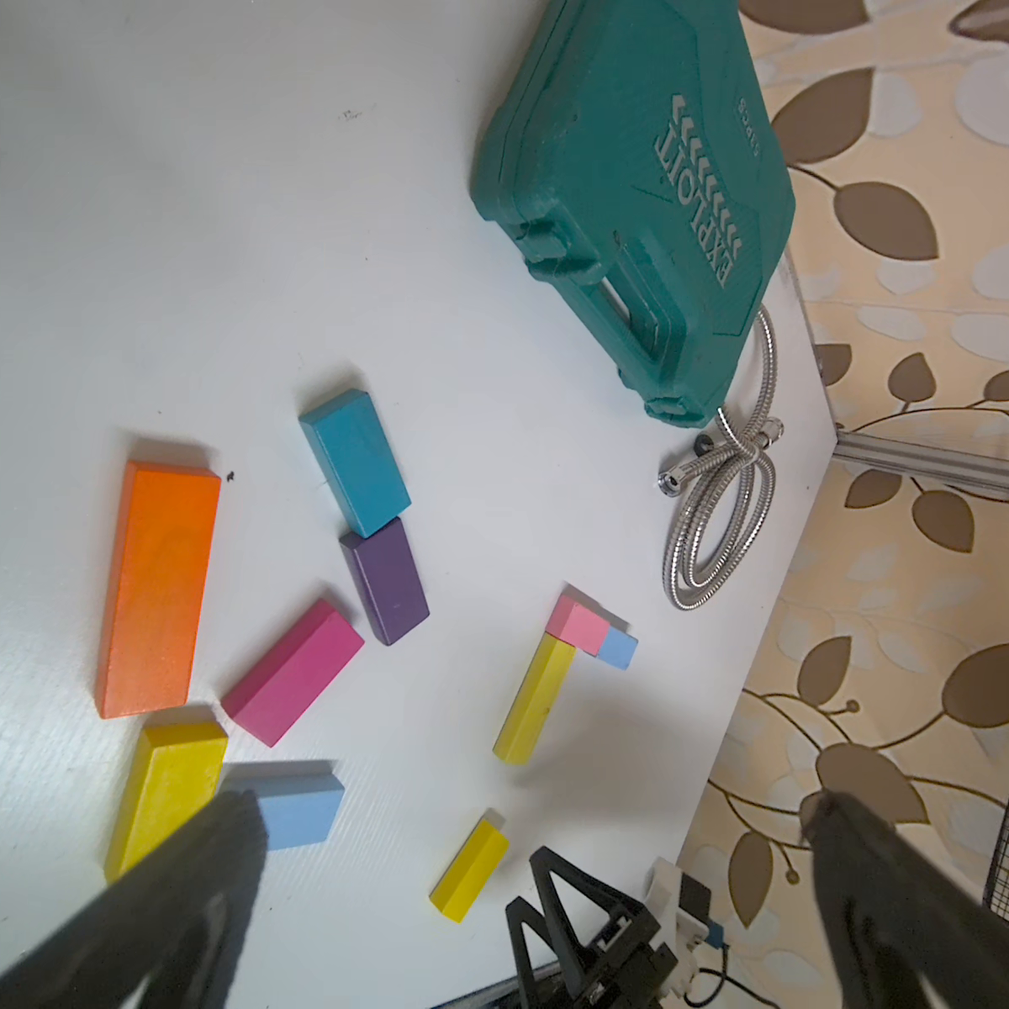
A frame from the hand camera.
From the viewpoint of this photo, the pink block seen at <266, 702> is 25.4 centimetres away.
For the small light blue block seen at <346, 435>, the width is 3.1 centimetres.
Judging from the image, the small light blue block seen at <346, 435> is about 6.1 centimetres long.
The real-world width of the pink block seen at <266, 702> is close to 3.0 centimetres.
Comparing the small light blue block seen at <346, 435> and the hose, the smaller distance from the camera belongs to the small light blue block.
